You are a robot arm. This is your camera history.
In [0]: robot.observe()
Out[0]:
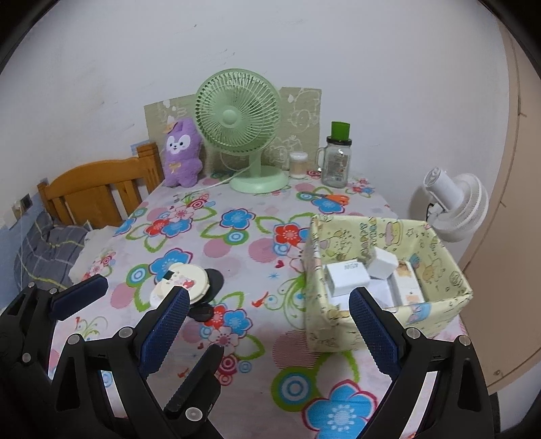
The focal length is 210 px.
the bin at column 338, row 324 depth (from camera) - 15.4 cm
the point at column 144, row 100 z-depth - 52.3 cm
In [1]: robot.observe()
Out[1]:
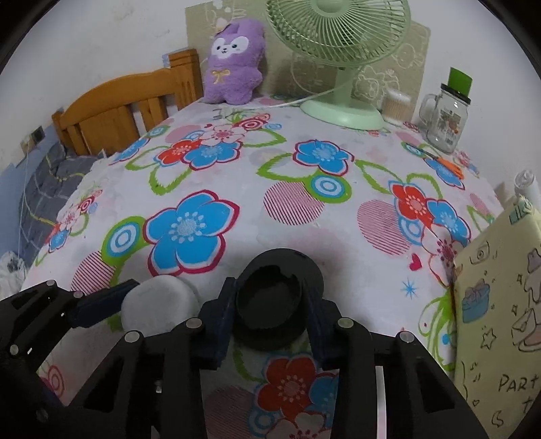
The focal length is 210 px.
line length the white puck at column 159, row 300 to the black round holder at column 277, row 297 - 7.0 cm
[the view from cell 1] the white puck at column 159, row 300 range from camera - 10.6 cm
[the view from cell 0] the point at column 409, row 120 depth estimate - 54.3 cm
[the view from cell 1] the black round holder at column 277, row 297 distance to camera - 11.5 cm
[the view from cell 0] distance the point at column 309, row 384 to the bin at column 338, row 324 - 10.1 cm
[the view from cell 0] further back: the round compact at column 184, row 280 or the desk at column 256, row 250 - the desk
